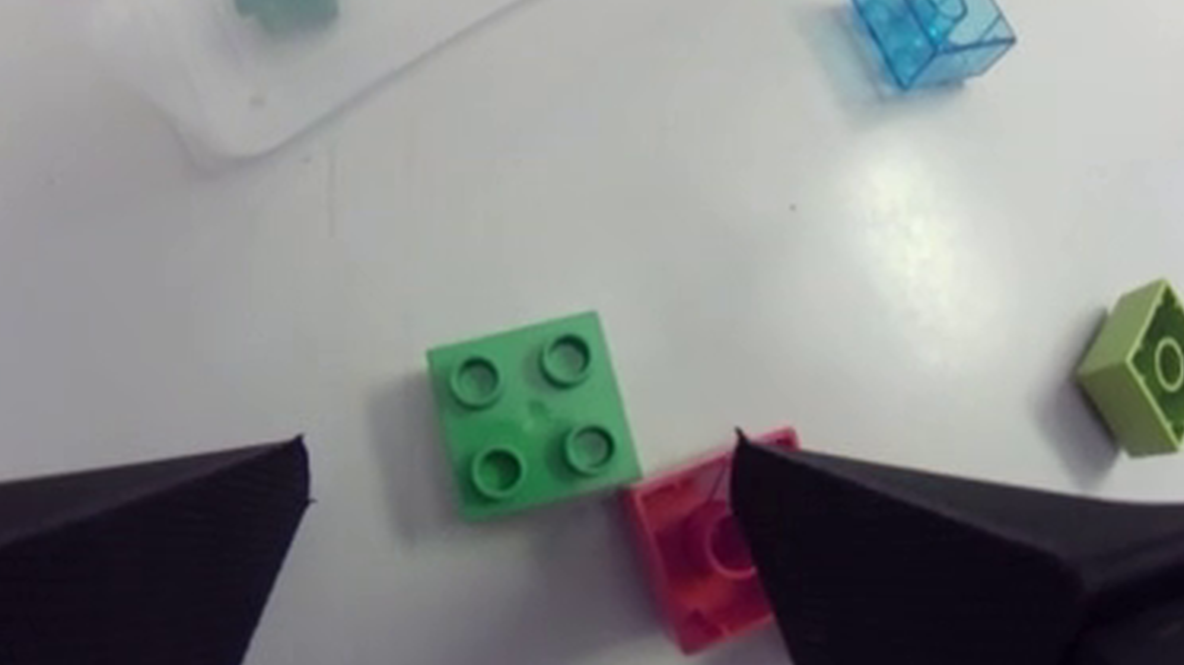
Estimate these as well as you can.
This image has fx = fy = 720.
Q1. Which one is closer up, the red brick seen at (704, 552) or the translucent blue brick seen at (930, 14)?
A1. Should be the red brick.

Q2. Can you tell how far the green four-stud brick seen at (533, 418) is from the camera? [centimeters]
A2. Looks like 12.3 centimeters.

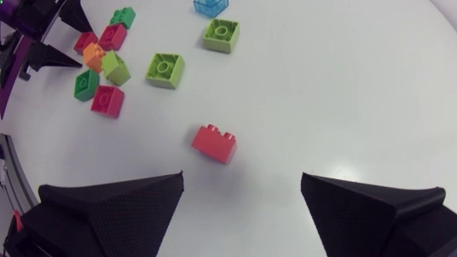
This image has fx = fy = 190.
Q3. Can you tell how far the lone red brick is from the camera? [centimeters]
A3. Looks like 15.3 centimeters.

